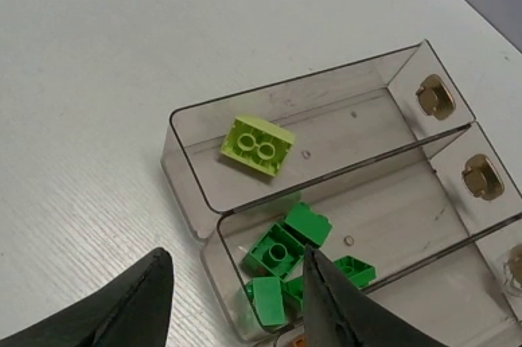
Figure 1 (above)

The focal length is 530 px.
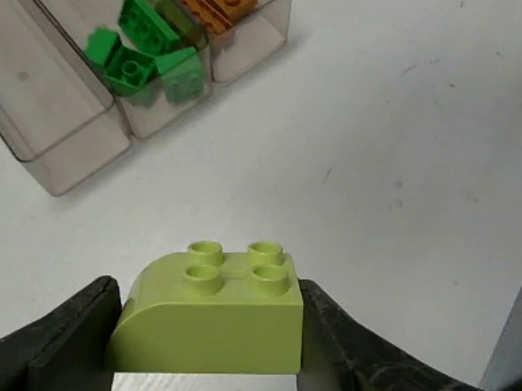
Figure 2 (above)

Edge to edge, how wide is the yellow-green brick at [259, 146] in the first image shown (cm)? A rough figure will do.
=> Roughly 5 centimetres.
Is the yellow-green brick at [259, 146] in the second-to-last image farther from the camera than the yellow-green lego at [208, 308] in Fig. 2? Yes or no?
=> Yes.
